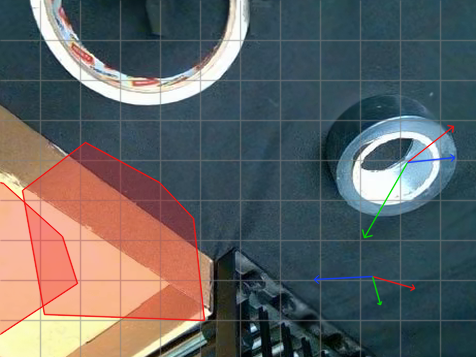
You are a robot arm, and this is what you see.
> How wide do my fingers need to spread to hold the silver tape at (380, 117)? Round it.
Just about 2 inches.
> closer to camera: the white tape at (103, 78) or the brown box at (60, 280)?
The white tape sits closer.
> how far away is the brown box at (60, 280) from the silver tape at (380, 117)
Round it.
Looks like 9 inches.
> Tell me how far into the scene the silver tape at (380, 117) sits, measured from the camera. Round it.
Close to 7 inches.
